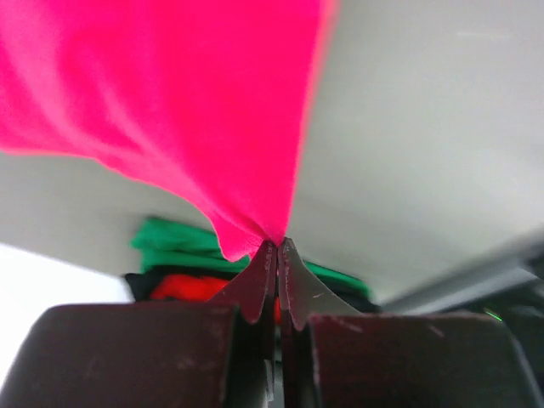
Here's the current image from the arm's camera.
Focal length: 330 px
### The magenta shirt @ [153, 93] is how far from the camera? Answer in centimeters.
15.9

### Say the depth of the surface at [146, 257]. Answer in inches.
11.2

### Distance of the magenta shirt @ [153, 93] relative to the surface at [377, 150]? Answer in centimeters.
12.2

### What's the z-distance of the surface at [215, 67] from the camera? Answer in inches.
6.0

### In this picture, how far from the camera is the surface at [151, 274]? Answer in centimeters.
26.7

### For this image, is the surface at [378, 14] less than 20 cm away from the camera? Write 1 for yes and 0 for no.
1

